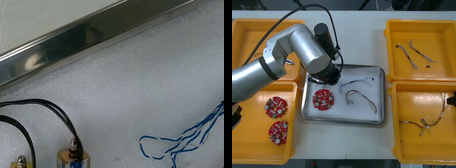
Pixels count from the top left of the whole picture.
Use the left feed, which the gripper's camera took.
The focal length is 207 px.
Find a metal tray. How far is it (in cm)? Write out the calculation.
Pixel: (103, 31)
Edges: (91, 14), (103, 41)
Span in the image = √((103 − 91)² + (41 − 14)²) = 30 px
True span ≈ 1.1 cm
Distance from the camera = focal length × true span ÷ span in the image = 207 × 1.1 ÷ 30 = 7.6 cm
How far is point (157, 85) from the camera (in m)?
0.123
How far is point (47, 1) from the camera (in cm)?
10.6
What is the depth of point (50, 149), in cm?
12.8
